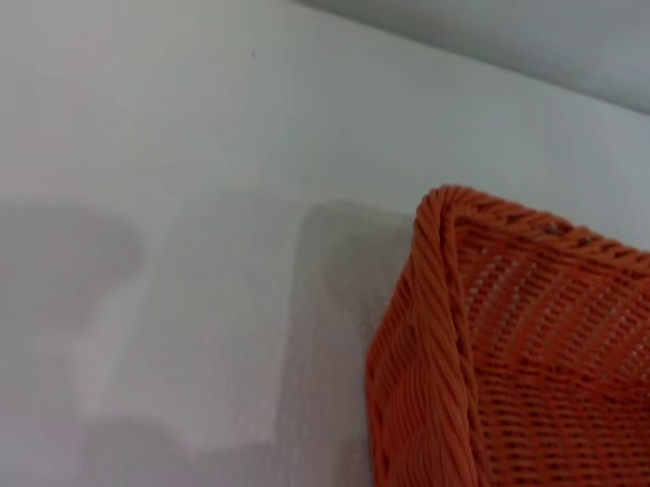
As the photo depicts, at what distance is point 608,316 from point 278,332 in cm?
17.4

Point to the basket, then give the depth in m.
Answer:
(508,355), 0.327 m

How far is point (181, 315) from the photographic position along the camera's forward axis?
10.75 inches

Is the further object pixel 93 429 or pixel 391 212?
pixel 391 212

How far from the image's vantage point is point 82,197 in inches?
10.69

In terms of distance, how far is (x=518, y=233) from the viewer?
28.6 centimetres

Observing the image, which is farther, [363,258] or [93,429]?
[363,258]

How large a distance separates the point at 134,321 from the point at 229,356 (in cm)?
4.4

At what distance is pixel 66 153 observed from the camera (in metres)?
0.275

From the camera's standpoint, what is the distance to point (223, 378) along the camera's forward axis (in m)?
0.271

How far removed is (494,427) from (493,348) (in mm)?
40

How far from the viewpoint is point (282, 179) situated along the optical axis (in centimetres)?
33.0

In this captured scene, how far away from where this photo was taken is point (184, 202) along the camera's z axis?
0.968 ft

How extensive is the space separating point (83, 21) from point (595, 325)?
11.90 inches

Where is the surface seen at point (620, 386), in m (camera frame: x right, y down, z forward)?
(0.172, 0.080, 0.357)

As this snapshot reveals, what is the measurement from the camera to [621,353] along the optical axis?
1.126ft

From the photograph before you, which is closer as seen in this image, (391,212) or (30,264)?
(30,264)

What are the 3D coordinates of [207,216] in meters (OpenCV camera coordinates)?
(-0.053, -0.014, 0.299)
